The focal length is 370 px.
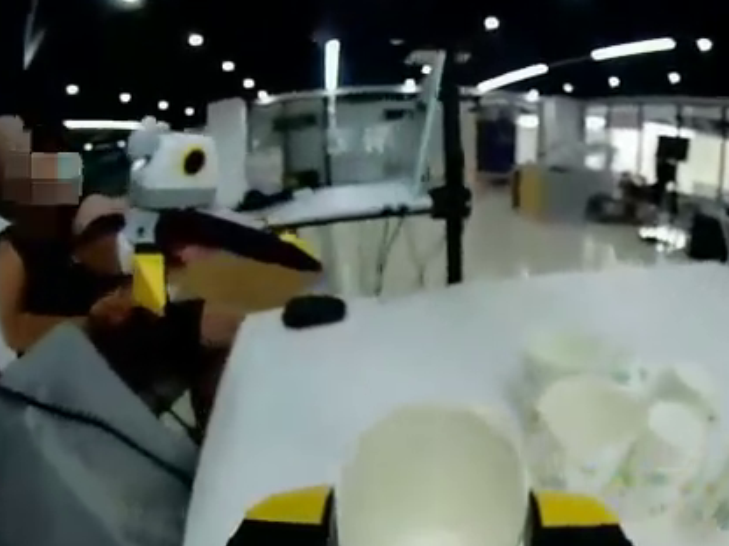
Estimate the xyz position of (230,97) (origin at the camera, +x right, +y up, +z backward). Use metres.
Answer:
(-2.434, 3.125, -5.742)

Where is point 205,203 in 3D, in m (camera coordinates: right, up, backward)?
(-0.146, 0.066, -0.317)

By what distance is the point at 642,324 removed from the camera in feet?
1.430

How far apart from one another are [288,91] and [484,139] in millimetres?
3335

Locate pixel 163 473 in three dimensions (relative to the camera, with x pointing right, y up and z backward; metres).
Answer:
(-0.191, -0.168, -0.265)

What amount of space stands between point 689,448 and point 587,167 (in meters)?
5.525

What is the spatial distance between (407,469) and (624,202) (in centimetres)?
547.1

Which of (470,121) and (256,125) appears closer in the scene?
(470,121)

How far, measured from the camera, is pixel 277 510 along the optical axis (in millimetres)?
83

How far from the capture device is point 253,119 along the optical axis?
19.436ft

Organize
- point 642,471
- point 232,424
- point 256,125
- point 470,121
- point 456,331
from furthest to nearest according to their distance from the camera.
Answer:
point 256,125
point 470,121
point 456,331
point 232,424
point 642,471

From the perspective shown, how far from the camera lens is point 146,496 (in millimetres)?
232

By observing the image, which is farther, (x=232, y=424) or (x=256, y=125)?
(x=256, y=125)

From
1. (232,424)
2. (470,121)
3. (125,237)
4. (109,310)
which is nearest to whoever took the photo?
(125,237)

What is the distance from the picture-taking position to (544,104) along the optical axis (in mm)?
4734

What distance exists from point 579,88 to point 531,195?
1948mm

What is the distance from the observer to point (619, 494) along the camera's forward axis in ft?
0.566

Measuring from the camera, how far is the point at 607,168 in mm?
4341

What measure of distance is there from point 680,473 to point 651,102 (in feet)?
19.224

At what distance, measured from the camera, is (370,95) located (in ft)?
18.662

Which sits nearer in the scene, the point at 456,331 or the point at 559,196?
the point at 456,331

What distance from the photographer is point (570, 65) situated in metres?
4.419

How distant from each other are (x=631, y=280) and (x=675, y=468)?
23.28 inches
